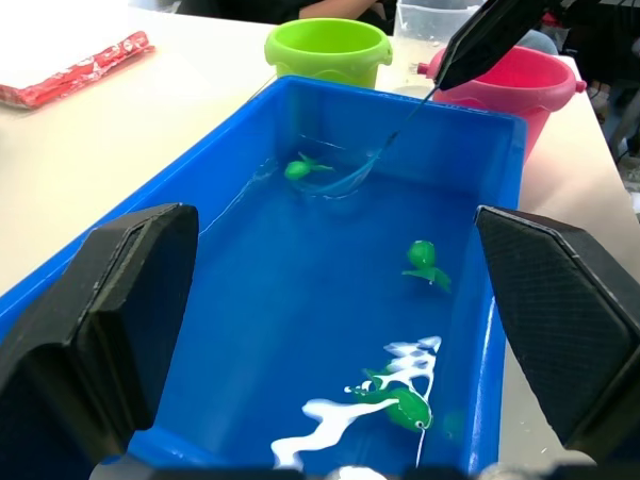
Q1. What's the camera depth reading for the cup near (x=430, y=17) (meters)?
A1. About 0.41 m

Q2. What is the depth value of the spot at pixel (x=156, y=362) (meters)?
A2. About 0.07 m

Q3. Find the depth of the spot at pixel (x=278, y=172). Answer in meters.
A3. About 0.35 m

Q4. For this image, is the spot at pixel (x=101, y=252) less than 0.03 m away from the camera? Write 1 for yes and 0 for no.
A4. 0

